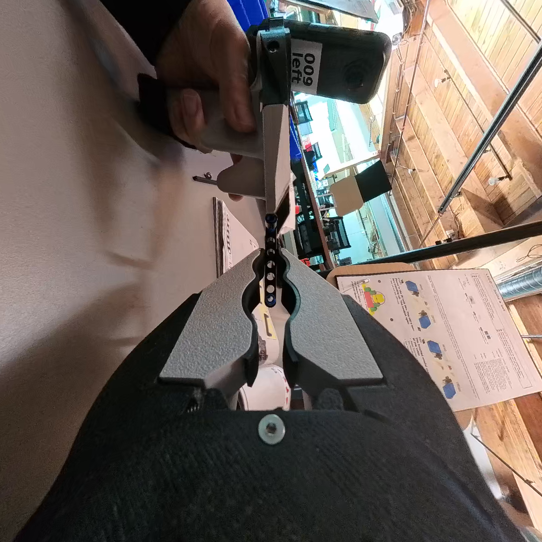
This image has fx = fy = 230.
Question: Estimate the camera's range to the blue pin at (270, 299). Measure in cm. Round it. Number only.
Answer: 13

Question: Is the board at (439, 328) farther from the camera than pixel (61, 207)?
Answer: yes

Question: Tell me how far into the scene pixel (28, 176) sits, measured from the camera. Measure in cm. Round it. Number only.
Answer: 10

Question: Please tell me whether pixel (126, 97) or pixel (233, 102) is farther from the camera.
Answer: pixel (126, 97)

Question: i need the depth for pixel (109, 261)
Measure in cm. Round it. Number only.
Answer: 13

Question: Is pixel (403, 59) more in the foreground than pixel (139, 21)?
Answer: no

